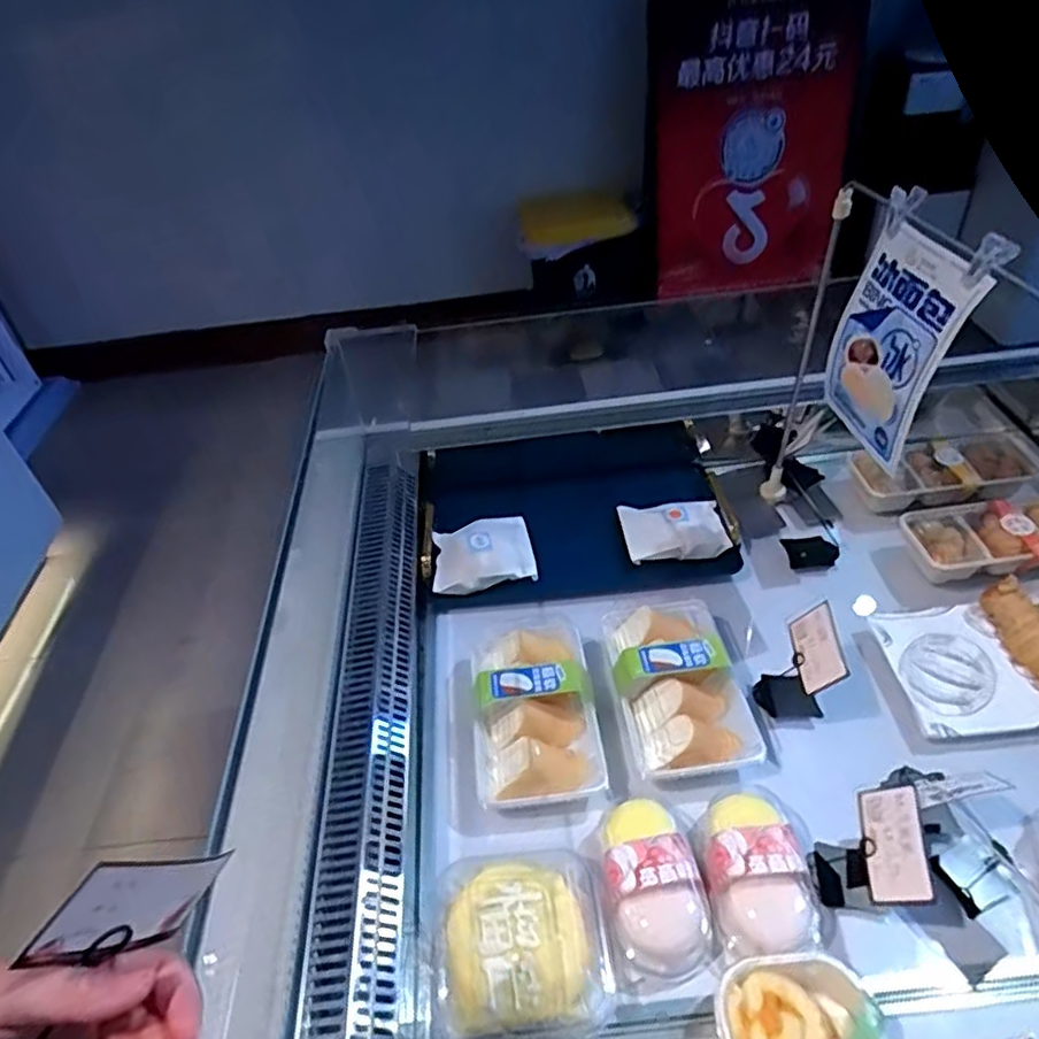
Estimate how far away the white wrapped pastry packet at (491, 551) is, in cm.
93.7
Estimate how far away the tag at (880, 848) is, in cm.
60.1
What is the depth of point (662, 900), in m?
0.598
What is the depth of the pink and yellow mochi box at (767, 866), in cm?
63.8
